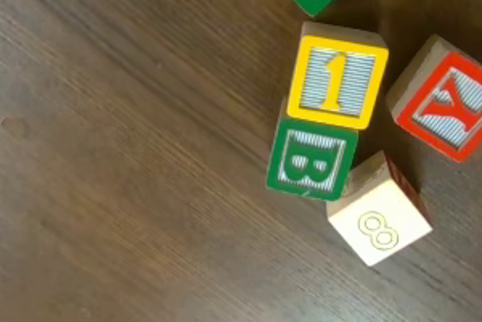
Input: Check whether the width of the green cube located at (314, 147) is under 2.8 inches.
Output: Yep
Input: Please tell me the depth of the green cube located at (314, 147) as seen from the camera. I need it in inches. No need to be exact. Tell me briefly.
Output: That's 8 inches.
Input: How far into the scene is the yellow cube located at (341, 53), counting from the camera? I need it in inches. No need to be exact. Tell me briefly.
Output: I'd estimate 7 inches.
